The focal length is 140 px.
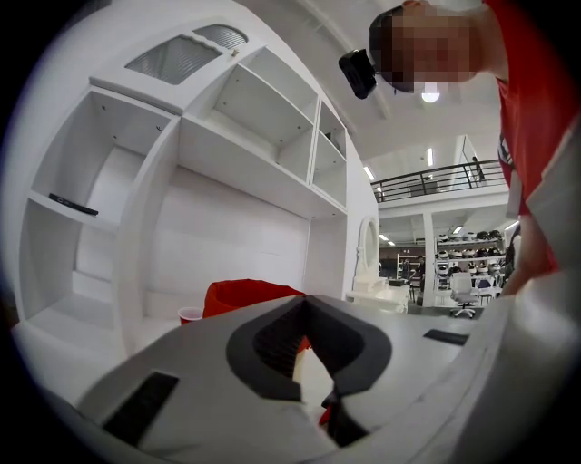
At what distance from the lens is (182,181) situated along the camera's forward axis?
0.357m

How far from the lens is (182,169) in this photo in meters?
0.337

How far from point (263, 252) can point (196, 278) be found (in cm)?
27.2

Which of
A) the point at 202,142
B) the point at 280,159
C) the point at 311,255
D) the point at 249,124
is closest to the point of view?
the point at 202,142

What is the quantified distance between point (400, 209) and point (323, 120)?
3.127 m

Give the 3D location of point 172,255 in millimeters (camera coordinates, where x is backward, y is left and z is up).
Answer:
(-331, 370, -70)

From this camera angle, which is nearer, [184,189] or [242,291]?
[242,291]

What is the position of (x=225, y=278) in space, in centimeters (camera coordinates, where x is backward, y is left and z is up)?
(-44.1, 24.3, -16.6)

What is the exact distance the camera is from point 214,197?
1.439 feet

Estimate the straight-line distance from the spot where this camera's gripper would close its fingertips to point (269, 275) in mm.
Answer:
488

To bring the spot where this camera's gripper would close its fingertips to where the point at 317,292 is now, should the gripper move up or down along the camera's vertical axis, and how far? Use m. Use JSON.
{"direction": "down", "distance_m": 0.240}

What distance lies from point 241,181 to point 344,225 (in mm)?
475

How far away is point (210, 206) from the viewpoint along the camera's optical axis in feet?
1.399

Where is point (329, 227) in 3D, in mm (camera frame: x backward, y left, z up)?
(-674, -174, 25)

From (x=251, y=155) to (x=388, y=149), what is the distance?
3.975 metres

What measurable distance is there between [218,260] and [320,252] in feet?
1.510

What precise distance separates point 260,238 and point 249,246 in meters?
0.057

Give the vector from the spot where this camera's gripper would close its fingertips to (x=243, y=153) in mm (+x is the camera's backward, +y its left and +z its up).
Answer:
(-176, 128, 239)

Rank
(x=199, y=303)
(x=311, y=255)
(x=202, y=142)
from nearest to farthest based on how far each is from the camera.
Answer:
(x=202, y=142), (x=199, y=303), (x=311, y=255)

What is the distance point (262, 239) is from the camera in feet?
1.846

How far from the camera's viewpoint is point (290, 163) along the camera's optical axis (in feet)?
1.750

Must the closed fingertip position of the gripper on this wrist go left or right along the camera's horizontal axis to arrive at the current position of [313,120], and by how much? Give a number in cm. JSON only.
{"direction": "right", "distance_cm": 7.7}

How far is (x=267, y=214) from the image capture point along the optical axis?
1.930 ft

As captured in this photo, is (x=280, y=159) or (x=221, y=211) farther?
(x=280, y=159)

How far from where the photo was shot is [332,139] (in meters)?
0.766

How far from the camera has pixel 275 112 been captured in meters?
0.425

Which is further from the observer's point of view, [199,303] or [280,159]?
[280,159]
